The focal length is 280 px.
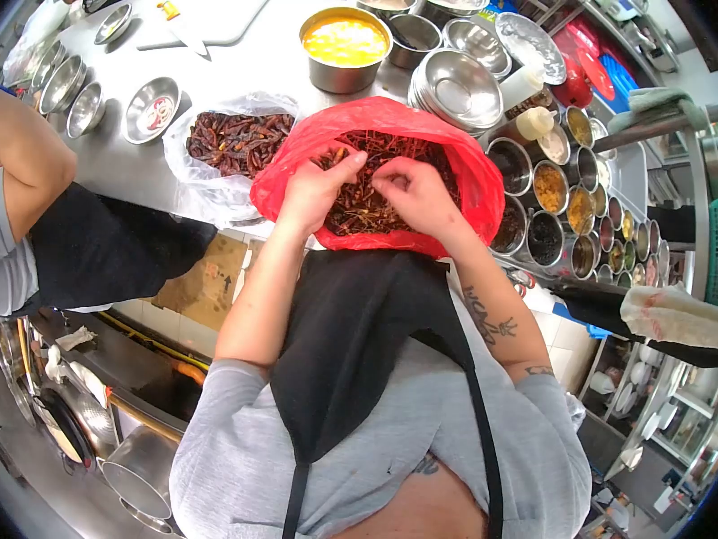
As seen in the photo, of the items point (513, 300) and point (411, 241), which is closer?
point (513, 300)

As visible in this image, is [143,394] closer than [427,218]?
No

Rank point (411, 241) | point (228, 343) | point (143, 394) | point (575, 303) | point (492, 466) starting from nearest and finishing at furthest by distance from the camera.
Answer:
point (492, 466) → point (228, 343) → point (411, 241) → point (575, 303) → point (143, 394)

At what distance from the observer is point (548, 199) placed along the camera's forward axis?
1.626 ft

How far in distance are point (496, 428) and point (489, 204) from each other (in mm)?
299

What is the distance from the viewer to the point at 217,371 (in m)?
0.299

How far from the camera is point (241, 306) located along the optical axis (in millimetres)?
333

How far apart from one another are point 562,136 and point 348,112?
1.729 feet

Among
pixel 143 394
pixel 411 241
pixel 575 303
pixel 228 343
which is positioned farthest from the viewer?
pixel 143 394

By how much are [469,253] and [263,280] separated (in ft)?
0.853

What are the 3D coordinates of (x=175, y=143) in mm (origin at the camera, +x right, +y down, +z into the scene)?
(-331, -229, 382)

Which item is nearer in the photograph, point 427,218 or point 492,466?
point 492,466

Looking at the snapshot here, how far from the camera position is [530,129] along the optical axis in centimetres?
38.9

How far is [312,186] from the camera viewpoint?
0.311 meters

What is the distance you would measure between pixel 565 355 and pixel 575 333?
0.953 ft

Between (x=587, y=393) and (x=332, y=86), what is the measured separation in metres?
2.347

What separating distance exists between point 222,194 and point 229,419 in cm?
37.6

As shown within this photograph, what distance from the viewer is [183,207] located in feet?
1.583

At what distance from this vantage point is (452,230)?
1.068 ft

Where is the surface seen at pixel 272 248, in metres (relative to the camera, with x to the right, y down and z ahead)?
(-0.105, -0.025, 0.326)

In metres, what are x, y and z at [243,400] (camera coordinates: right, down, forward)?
(-0.120, 0.139, 0.248)

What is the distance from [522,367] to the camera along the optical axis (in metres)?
0.301

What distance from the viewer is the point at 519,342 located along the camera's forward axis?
0.315 metres
